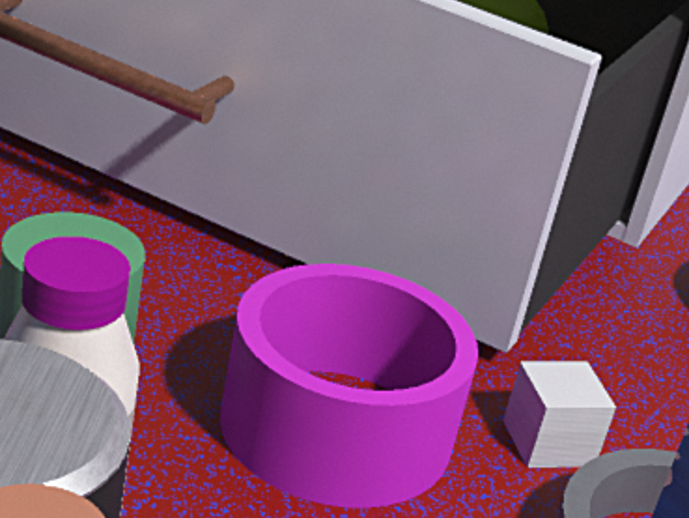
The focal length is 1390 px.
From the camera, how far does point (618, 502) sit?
53.5 cm

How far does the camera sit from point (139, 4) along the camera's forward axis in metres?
0.626

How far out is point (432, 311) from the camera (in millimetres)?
552

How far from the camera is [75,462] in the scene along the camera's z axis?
1.066 feet

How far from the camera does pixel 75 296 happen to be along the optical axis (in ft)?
1.299
